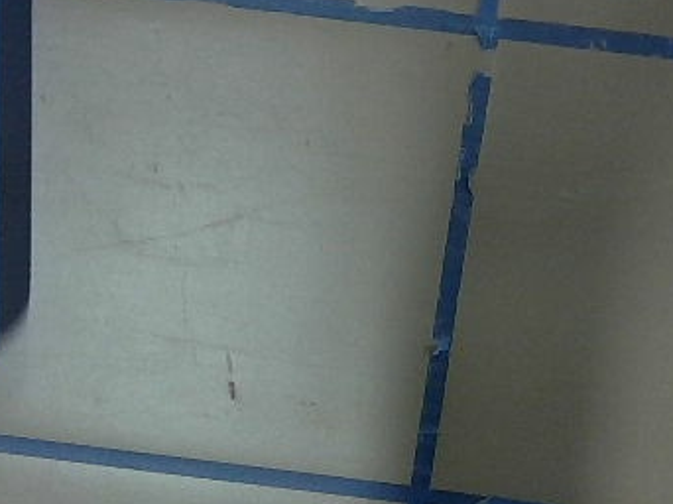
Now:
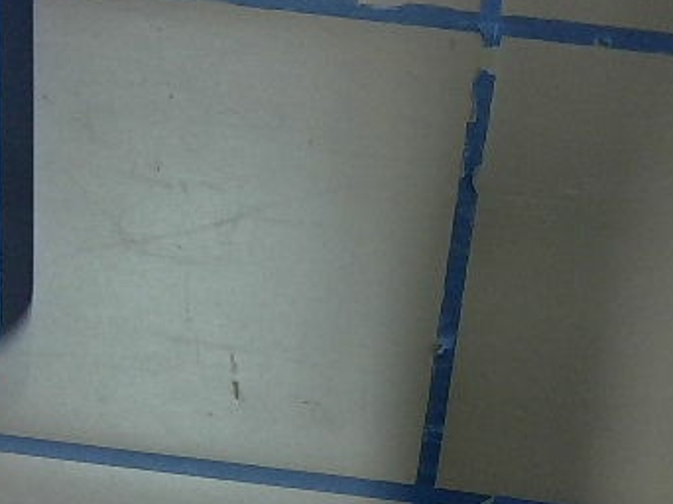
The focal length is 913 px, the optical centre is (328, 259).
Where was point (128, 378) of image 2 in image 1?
[125, 379]
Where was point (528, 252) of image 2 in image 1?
[524, 254]
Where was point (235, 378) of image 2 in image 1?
[231, 379]
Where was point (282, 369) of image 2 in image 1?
[278, 369]
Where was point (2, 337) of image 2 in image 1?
out of view
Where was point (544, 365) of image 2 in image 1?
[539, 366]
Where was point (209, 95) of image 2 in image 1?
[207, 96]
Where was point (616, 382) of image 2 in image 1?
[611, 384]
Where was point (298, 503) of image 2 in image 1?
[294, 503]
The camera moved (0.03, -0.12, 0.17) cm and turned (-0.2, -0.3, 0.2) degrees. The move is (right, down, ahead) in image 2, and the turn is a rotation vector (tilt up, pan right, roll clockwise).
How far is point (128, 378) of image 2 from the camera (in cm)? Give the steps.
Match in image 1: (125, 379)
Lens distortion: small
With the camera's turn undone = (125, 379) rotated by (0.2, 0.3, -0.2) degrees = (131, 376)
Parallax in x = 131 - 128 = 3 px, too small to triangulate
Depth ≈ 46.8 cm
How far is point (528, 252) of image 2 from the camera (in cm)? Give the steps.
Match in image 1: (524, 254)
Lens distortion: small
With the camera's turn undone = (524, 254) rotated by (0.2, 0.3, -0.2) degrees = (529, 250)
Parallax in y = 250 - 252 = -2 px, too small to triangulate
Depth ≈ 44.7 cm
